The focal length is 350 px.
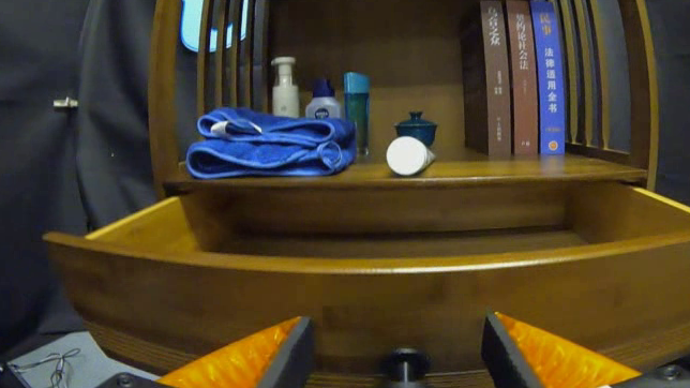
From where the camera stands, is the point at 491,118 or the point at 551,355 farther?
the point at 491,118

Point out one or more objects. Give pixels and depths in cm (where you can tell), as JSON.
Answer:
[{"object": "small teal lidded cup", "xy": [415, 128], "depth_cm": 52.1}, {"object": "wooden drawer", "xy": [406, 293], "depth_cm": 16.2}, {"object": "countertop", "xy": [497, 169]}, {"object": "white pump bottle", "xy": [286, 87], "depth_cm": 53.4}, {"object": "folded blue towel", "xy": [271, 145], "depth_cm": 35.8}, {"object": "teal container", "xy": [356, 108], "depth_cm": 51.2}]

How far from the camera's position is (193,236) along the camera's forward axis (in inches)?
15.16

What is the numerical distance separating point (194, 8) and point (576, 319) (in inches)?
49.92

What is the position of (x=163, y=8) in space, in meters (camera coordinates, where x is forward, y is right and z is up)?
(0.310, -0.221, 0.237)

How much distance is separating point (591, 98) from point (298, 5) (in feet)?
1.889

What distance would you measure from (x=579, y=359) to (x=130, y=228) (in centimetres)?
34.5

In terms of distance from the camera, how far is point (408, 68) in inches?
24.00

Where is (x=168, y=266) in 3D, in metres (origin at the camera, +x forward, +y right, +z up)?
(0.184, -0.105, -0.049)

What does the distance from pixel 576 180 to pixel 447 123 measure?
14.68 inches

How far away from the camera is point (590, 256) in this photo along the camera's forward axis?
0.469 ft

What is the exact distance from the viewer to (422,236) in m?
0.450

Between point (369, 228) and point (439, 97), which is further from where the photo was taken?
point (439, 97)

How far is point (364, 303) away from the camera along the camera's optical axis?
0.549 feet

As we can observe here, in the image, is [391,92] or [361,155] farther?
[391,92]

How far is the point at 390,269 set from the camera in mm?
161

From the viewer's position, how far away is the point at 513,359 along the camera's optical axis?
0.315 feet

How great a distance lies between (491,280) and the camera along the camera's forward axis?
0.154 meters
